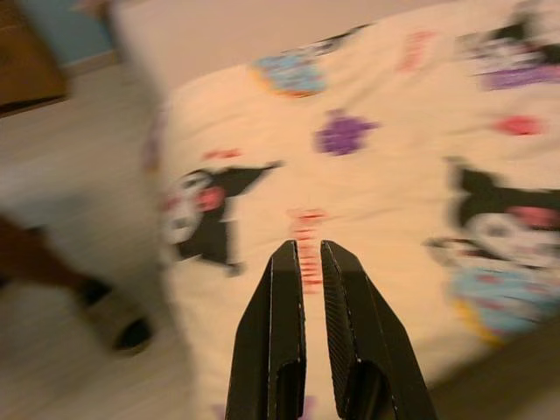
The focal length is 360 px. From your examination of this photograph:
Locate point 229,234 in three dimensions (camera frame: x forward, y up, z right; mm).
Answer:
(496, -39, -69)

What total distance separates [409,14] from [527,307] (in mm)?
689

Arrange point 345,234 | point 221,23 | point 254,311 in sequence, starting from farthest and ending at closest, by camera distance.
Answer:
point 221,23 > point 345,234 > point 254,311

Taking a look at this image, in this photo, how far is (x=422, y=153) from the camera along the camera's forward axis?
574 millimetres

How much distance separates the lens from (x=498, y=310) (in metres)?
0.394

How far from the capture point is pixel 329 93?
67.7 cm

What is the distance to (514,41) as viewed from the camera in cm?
74.2

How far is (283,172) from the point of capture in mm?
557

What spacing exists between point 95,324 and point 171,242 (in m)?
0.534

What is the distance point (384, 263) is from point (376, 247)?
1.02 inches

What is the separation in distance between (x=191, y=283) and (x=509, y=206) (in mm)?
440

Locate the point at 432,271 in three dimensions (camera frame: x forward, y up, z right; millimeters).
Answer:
(426, -78, 183)

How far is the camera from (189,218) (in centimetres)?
53.6

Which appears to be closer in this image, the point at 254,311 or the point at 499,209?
the point at 254,311

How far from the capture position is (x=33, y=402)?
820 mm

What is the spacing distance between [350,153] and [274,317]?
0.528m

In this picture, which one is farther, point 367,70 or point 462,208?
point 367,70

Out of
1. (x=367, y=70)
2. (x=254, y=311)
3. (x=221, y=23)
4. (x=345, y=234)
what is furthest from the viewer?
(x=221, y=23)

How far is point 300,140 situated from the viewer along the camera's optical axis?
601 millimetres

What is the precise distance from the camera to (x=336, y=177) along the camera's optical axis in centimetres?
54.2

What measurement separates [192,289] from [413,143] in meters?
0.416

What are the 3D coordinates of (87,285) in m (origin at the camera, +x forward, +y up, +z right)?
(0.935, -0.209, -0.507)
